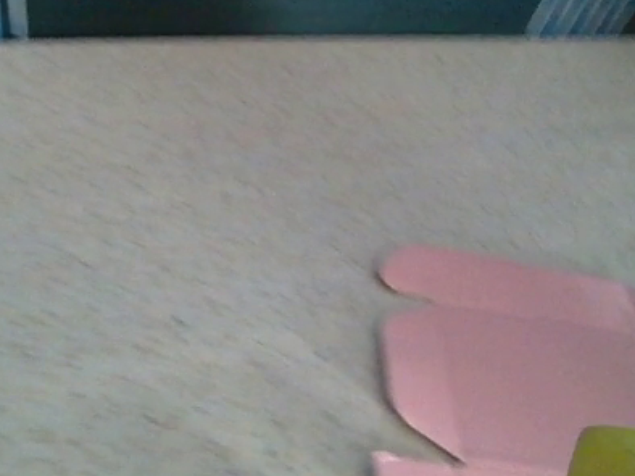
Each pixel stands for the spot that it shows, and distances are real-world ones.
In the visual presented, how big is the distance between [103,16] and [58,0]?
0.036 meters

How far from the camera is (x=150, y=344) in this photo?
1.053ft

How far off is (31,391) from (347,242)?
209 millimetres

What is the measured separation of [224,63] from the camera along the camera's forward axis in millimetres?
504

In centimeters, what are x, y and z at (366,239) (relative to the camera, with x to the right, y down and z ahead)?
(3.1, 0.1, 41.5)

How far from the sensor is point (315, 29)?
1.841 ft

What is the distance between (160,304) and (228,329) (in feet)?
0.131

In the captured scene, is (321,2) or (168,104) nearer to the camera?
(168,104)

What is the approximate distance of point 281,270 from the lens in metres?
0.378

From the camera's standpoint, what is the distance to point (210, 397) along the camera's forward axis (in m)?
0.312

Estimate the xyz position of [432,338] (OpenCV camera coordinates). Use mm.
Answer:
(66, 58, 376)

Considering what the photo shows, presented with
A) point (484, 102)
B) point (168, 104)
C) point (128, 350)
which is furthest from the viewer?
point (484, 102)

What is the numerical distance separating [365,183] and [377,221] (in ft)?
0.121

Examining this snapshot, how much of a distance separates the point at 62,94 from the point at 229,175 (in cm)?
13.7

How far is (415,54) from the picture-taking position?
0.591 m

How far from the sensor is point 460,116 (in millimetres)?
539

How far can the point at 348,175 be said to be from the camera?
1.485ft

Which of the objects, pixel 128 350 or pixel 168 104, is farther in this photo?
pixel 168 104

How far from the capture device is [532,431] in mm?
353

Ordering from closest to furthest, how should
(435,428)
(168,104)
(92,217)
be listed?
(435,428) < (92,217) < (168,104)

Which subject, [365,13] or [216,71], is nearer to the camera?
[216,71]

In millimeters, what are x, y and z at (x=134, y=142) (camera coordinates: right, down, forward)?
(-124, -65, 415)

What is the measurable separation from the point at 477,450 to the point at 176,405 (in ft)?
0.515
